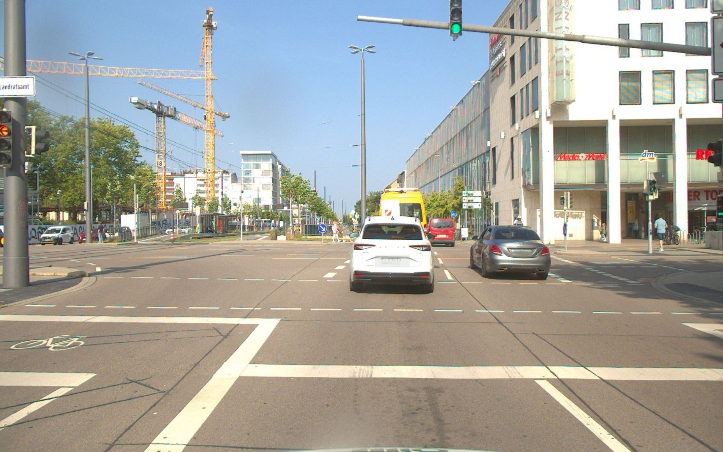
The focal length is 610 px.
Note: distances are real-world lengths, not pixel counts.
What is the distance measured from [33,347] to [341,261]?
1576cm

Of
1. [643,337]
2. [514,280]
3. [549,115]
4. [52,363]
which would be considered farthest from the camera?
[549,115]

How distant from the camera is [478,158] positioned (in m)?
71.9

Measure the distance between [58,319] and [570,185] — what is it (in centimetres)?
4723

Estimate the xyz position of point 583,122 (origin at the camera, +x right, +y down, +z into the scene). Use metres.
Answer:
(17.28, -7.61, 48.70)

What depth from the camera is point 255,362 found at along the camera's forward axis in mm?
6774

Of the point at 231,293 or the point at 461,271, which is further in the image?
the point at 461,271

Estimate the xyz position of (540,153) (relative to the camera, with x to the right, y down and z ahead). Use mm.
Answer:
(13627, -5188, 47946)

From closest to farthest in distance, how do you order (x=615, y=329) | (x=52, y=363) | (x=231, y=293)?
(x=52, y=363)
(x=615, y=329)
(x=231, y=293)

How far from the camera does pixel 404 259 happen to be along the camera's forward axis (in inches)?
479

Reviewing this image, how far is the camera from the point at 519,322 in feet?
30.8

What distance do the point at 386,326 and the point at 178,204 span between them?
62273 millimetres

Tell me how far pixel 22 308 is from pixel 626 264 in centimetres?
1894

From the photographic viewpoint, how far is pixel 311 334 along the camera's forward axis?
328 inches

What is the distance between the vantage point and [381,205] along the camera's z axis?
23.4 metres

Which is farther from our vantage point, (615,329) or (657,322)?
(657,322)

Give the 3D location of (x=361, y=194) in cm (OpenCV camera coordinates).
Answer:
(-46, -208, 4845)

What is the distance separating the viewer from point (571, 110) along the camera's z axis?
47.5m

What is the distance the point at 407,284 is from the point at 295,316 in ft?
10.4

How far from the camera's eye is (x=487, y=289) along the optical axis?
1398 centimetres

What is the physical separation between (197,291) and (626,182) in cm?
4570

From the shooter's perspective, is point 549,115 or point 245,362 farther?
point 549,115

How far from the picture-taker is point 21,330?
8361 mm
